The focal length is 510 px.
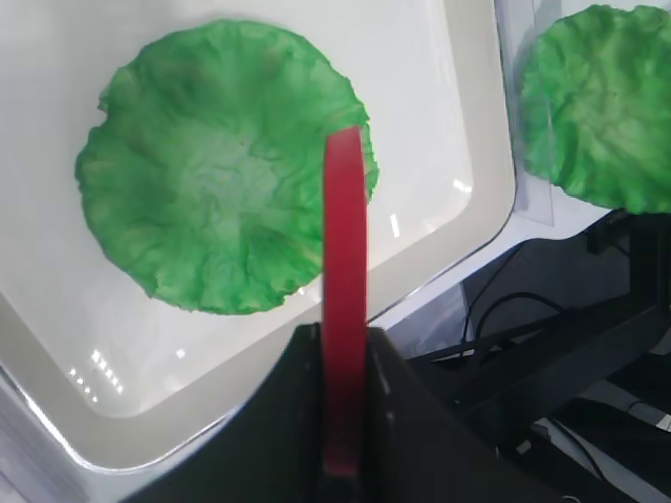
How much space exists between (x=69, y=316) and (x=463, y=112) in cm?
22.8

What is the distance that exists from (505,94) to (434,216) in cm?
8.1

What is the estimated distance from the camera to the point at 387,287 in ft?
0.933

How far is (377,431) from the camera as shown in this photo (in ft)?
0.265

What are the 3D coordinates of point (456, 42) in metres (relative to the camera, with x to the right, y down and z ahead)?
(0.064, -0.100, 0.277)

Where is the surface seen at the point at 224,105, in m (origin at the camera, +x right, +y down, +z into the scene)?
(-0.042, -0.046, 0.194)

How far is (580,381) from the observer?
0.509m

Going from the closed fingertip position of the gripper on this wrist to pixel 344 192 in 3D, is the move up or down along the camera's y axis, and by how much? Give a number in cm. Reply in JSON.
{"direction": "up", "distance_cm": 3.5}

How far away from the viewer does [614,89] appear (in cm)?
28.7

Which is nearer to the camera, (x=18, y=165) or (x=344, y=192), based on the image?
(x=344, y=192)

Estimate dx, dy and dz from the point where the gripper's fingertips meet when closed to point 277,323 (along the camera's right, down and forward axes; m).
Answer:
(-0.032, 0.021, 0.144)

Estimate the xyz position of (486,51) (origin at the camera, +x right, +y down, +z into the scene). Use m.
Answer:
(0.079, -0.092, 0.270)

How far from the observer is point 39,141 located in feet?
0.615

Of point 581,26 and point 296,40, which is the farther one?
point 581,26

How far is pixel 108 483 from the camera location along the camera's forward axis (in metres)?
0.243

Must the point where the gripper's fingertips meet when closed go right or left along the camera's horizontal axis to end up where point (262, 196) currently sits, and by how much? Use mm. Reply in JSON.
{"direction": "left", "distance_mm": 32}

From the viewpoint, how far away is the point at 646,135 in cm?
28.8

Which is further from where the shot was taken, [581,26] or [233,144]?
[581,26]

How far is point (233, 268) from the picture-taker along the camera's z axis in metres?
0.220

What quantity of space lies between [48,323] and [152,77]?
4.26 inches

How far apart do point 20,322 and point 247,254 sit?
0.298ft

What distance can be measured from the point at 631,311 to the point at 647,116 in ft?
0.935

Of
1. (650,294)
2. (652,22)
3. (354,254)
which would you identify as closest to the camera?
(354,254)

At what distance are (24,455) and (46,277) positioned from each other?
3.09 inches

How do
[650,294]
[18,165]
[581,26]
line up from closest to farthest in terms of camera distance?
1. [18,165]
2. [581,26]
3. [650,294]

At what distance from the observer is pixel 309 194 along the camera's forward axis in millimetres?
227

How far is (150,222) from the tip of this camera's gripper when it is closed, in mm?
106
